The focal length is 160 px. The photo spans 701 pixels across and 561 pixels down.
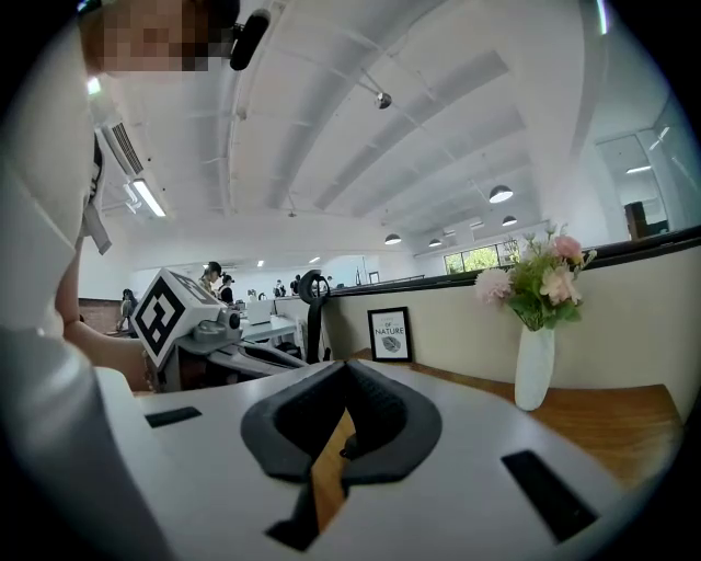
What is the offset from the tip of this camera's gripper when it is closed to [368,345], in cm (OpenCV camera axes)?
(10.0, 26.2, 63.7)

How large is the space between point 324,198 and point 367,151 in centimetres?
171.7

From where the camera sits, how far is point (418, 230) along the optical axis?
18.347ft

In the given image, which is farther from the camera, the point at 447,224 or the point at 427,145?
the point at 447,224

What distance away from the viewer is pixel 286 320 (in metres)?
1.90

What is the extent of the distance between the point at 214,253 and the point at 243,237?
0.86m

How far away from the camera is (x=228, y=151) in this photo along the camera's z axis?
1.91m

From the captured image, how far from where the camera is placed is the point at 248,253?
384.0cm

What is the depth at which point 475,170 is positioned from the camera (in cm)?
293.7

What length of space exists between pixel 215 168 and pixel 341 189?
280.3 centimetres

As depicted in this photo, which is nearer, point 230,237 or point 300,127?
point 300,127

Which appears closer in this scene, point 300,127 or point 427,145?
point 300,127

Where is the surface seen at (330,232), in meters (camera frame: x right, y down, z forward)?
(-0.557, -1.383, 4.855)

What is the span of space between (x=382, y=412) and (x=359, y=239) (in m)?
5.40

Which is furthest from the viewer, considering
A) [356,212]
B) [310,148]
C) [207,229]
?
[356,212]

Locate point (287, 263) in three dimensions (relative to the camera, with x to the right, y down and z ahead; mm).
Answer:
(-1694, -423, 4411)

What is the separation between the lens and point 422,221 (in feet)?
17.16

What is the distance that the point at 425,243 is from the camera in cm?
557.2

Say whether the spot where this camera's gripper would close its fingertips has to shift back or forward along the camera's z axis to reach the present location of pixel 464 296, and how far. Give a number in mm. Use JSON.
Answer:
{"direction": "forward", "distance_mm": 301}

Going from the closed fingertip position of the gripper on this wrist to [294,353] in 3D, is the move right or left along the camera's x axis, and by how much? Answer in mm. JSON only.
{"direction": "left", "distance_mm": 412}

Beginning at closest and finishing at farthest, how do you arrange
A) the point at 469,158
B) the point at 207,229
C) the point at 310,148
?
the point at 310,148, the point at 469,158, the point at 207,229

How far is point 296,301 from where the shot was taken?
176.6 centimetres

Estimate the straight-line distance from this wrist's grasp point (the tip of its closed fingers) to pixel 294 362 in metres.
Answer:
0.10

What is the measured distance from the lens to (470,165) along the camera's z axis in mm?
2860

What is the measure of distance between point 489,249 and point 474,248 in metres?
0.47

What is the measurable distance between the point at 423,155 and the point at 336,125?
6.237 feet

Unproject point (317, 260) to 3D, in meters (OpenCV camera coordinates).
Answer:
(-0.940, -0.551, 4.838)
